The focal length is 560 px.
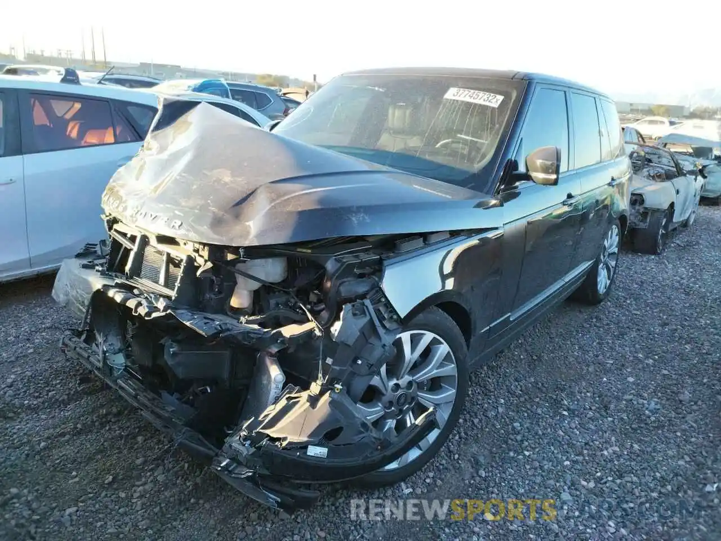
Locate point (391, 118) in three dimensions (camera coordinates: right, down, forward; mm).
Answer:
(196, -975, 3598)

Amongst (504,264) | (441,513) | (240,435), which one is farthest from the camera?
(504,264)

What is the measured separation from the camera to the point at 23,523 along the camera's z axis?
7.78 feet

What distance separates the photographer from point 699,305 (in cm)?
571

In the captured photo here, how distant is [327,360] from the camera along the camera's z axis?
228 cm

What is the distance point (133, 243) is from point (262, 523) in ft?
5.01

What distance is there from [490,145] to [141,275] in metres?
2.05

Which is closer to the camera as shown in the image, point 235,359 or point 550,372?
point 235,359

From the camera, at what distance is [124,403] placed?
3238mm

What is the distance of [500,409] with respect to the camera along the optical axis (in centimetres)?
354

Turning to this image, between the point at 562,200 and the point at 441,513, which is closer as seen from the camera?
the point at 441,513

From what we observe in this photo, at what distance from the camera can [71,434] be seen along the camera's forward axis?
9.68 feet

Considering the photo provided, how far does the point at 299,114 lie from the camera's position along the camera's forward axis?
13.6 ft

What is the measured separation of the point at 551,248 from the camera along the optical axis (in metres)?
3.74

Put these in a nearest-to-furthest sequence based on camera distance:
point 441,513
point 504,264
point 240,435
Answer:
1. point 240,435
2. point 441,513
3. point 504,264

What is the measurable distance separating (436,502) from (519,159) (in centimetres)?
196

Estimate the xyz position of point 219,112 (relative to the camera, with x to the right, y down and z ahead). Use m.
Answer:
(-0.81, -0.91, 3.24)

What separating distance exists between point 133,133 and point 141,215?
301 centimetres

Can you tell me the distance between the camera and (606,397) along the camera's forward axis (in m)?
3.82

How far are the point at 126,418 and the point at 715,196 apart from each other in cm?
1431

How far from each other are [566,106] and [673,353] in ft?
7.17

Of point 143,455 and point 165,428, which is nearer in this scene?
point 165,428

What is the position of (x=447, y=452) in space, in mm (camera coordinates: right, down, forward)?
(477, 997, 3084)
